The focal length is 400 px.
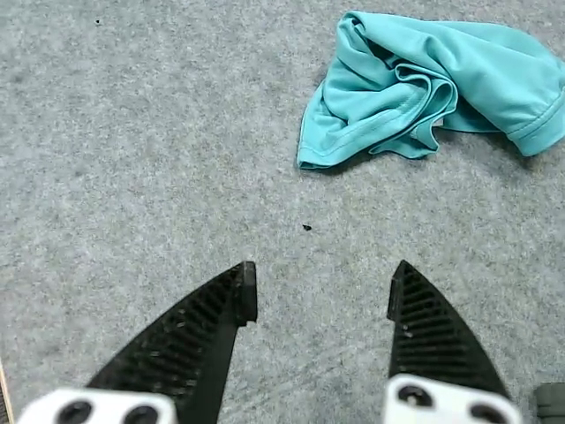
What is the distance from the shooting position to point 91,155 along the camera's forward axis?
0.981ft

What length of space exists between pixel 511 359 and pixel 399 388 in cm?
24.1

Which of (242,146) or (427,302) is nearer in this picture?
(427,302)

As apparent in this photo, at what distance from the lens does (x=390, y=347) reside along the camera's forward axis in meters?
0.262

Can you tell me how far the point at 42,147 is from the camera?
299 mm

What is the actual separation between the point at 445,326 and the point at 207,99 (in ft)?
0.884

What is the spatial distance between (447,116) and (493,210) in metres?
0.082

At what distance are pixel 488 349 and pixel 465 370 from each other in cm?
22.0

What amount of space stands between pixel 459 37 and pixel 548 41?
14.2 cm

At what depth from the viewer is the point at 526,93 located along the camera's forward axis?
0.284 metres

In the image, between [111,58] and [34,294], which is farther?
[111,58]

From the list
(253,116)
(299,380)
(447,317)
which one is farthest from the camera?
(253,116)

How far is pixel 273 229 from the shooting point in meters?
0.287

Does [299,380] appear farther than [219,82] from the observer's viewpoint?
No

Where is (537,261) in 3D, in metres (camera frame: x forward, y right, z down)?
(0.291, 0.192, 0.039)

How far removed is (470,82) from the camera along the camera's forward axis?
29.0cm

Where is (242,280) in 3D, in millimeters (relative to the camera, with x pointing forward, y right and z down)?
(122, -9, 22)

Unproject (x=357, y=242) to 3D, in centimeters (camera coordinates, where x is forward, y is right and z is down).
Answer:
(28.8, 6.1, 2.5)

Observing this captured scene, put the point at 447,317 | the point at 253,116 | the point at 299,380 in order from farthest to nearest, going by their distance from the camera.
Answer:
the point at 253,116 → the point at 299,380 → the point at 447,317

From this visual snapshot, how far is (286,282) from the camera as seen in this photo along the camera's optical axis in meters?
0.274

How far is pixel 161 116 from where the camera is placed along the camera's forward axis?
0.314 meters

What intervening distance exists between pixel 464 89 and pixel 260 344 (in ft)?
0.762

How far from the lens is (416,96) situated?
0.966 feet
